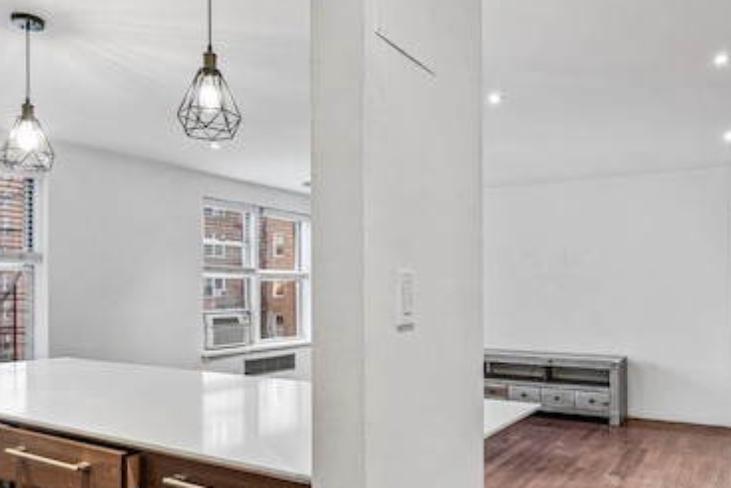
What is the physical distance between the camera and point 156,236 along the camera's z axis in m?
5.64

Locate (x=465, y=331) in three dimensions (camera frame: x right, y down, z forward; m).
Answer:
(0.26, 0.23, 1.53)

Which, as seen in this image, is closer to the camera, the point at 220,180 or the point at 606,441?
the point at 606,441

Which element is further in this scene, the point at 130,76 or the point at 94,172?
the point at 94,172

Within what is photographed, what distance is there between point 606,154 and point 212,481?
15.0 ft

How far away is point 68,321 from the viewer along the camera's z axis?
492cm

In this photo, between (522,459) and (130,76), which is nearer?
(130,76)

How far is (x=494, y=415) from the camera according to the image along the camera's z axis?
198cm

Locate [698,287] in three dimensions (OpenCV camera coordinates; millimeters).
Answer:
(3127, 413, 5519)

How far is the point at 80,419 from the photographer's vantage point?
1.92 meters

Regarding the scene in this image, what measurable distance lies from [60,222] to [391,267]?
4.36 m

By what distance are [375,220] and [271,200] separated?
19.4 ft

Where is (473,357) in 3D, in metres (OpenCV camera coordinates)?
(0.28, 0.30, 1.58)

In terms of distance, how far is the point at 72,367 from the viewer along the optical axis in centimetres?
320

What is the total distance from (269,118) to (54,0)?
177 cm

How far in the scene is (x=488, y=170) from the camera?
589cm

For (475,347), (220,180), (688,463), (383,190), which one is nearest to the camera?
(383,190)

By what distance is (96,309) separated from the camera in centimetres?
513

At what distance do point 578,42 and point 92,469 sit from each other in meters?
2.61

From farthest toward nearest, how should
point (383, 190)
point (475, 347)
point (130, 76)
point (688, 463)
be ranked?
point (688, 463) → point (130, 76) → point (475, 347) → point (383, 190)

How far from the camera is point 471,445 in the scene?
5.09ft

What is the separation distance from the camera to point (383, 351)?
118 cm

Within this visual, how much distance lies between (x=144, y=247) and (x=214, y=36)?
2980mm
